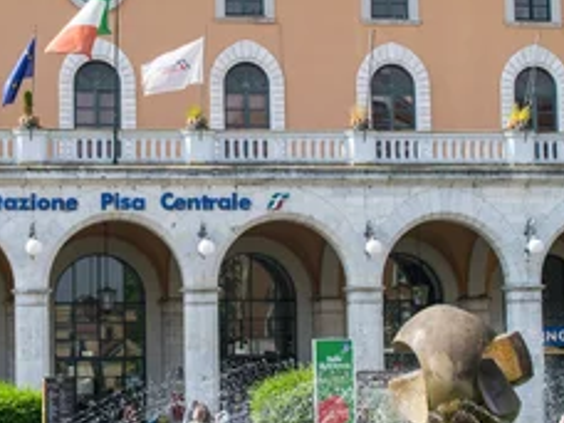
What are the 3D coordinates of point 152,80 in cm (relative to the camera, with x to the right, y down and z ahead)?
(-269, -272, 3364)

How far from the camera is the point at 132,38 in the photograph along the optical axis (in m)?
39.7

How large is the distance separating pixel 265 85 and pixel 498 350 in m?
25.9

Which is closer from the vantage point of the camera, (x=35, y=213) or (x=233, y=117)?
(x=35, y=213)

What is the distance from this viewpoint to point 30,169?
3384cm

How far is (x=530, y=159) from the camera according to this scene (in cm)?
3601

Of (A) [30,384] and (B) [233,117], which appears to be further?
(B) [233,117]

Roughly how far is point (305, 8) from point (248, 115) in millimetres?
3077

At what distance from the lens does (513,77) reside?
41.5 m

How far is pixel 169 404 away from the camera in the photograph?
1449 inches

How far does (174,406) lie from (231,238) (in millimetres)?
3846

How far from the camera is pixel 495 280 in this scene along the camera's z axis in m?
40.1

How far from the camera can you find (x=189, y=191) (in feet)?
113

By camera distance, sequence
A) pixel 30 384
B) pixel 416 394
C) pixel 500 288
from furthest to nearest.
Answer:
pixel 500 288
pixel 30 384
pixel 416 394

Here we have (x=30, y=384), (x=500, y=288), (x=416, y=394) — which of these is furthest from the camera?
(x=500, y=288)

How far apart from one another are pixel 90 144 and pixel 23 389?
5.63 meters

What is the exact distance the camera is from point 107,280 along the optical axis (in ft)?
129

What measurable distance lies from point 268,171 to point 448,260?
7616 millimetres

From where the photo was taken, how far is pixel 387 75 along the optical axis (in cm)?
4104

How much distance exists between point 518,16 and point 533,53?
3.51ft

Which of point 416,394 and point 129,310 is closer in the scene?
point 416,394

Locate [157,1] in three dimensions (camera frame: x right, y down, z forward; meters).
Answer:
(-3.07, -5.18, 39.97)

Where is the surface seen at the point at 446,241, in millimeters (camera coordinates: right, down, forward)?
(4008, 726, 40233)
